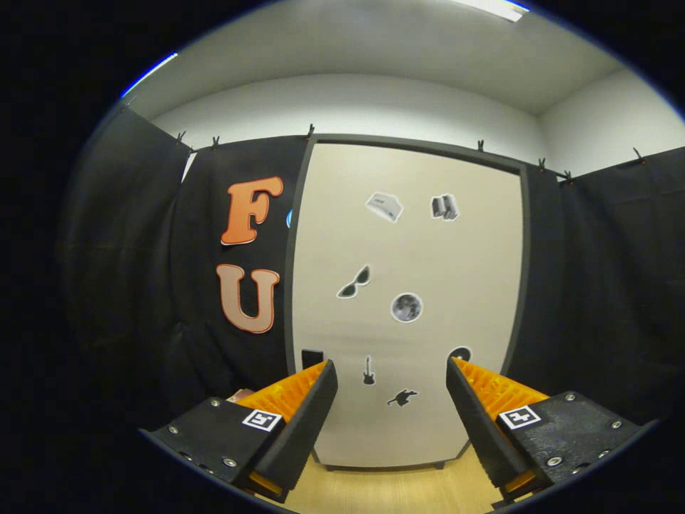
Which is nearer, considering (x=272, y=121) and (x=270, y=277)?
(x=270, y=277)

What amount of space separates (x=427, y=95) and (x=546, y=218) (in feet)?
3.78

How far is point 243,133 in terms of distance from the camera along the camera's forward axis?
112.0cm

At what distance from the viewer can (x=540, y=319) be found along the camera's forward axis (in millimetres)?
688

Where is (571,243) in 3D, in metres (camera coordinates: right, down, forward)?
(1.002, -0.090, 0.669)

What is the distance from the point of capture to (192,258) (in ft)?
2.90

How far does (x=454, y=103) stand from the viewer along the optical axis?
1070 millimetres

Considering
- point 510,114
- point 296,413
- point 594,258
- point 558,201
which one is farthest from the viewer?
point 510,114

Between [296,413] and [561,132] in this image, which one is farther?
[561,132]

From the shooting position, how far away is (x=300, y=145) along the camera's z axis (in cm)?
89.6

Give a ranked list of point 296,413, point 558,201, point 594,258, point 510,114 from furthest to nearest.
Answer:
point 510,114 → point 558,201 → point 594,258 → point 296,413

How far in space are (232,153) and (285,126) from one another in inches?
14.11

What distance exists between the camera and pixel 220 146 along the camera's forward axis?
100.8cm

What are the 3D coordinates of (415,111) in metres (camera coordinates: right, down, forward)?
(0.367, -0.997, 1.082)

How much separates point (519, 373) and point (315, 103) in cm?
196.7

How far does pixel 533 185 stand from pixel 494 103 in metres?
0.95

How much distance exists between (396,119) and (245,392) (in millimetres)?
1631

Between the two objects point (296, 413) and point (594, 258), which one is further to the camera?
point (594, 258)

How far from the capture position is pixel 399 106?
109.2 cm

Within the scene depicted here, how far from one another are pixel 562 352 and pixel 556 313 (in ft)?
0.72

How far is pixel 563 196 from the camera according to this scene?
2.364 feet

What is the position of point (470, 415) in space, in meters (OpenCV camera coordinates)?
(0.055, 0.088, 0.074)

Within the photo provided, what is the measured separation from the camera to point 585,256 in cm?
58.0
